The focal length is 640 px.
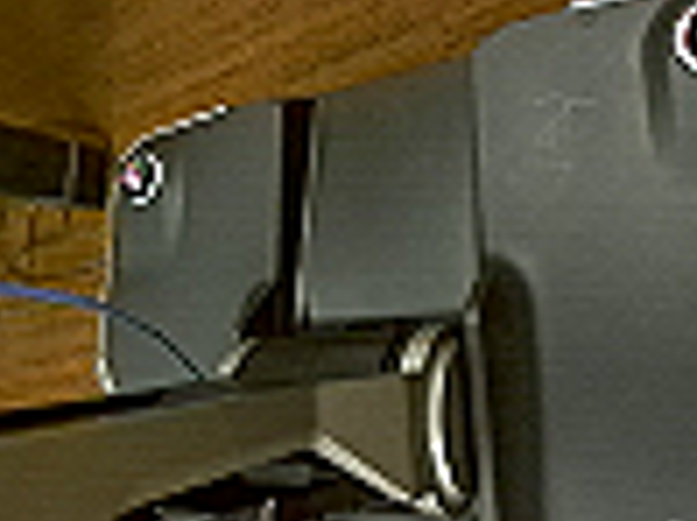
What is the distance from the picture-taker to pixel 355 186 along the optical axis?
0.590 metres

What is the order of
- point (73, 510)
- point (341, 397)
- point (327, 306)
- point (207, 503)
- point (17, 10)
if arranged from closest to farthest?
point (73, 510) < point (341, 397) < point (207, 503) < point (327, 306) < point (17, 10)

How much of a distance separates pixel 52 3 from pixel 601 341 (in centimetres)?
101.6

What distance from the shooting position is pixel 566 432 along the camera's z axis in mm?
413

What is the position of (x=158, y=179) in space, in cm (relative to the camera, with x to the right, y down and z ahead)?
(-19.3, -8.3, 66.5)

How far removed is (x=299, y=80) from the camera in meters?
0.685

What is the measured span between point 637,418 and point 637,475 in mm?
35

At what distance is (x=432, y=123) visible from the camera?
1.854 ft

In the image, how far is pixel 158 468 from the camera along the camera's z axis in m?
0.231

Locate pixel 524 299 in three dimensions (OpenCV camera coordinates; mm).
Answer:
(124, 27, 443)

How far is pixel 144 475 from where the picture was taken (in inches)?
8.79

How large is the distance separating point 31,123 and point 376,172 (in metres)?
0.745

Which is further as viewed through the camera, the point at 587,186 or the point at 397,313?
the point at 397,313

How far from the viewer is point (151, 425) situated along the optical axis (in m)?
0.232

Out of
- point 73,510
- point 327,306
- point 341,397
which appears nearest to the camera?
point 73,510

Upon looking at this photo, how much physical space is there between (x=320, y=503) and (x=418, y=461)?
66mm

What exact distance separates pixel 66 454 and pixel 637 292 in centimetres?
35.1

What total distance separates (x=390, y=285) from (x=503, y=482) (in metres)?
0.187

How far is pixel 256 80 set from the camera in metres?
0.723

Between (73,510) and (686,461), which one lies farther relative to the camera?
(686,461)

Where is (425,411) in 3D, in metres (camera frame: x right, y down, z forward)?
(0.048, 0.093, 0.386)

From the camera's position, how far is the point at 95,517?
0.668 feet

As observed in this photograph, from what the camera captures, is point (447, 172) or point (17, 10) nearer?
point (447, 172)
